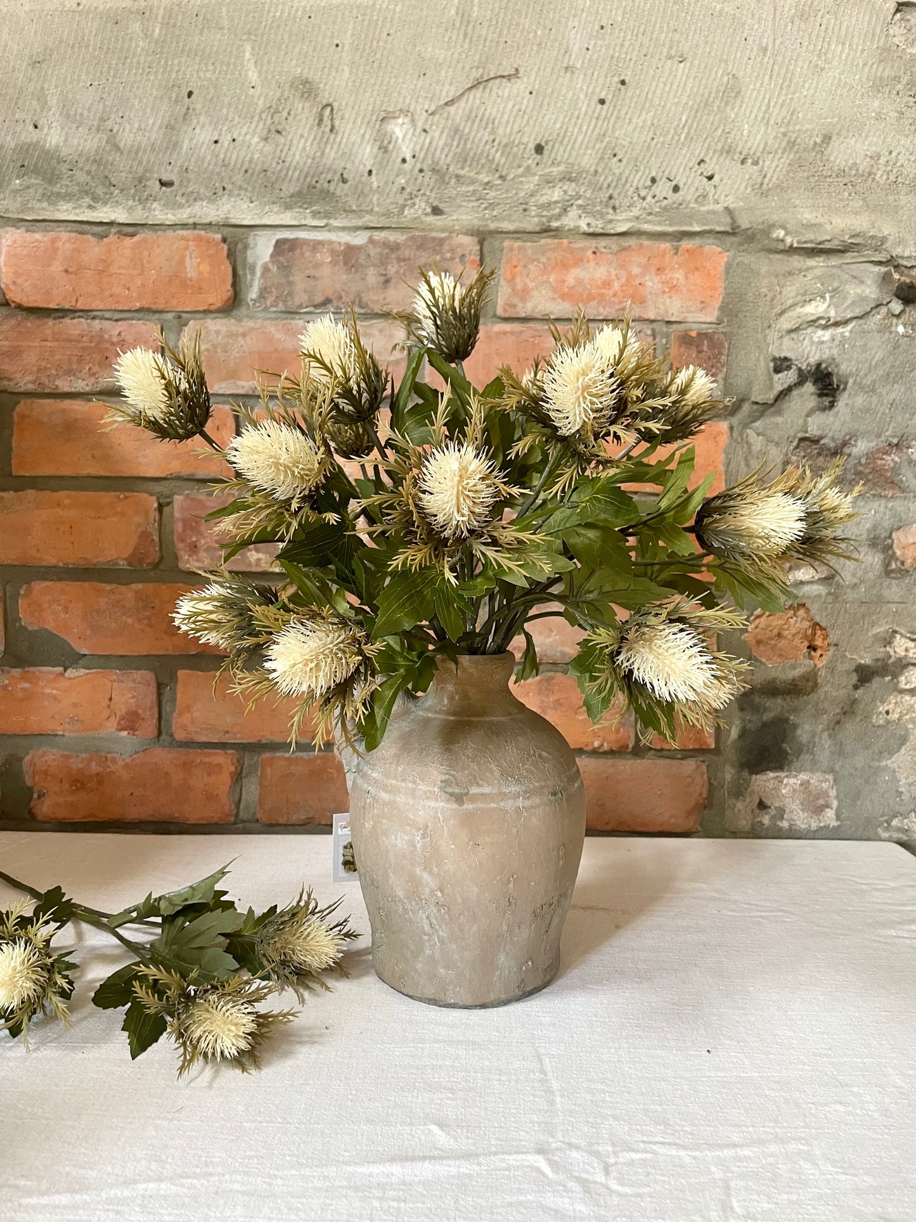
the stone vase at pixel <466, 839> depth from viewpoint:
83.4 centimetres.
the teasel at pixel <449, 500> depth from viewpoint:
71.8 centimetres.
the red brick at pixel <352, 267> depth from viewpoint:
118.5 centimetres.
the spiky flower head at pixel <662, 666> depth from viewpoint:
75.2 centimetres.
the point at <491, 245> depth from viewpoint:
118.7 centimetres.
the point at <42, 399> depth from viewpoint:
120.3 centimetres.
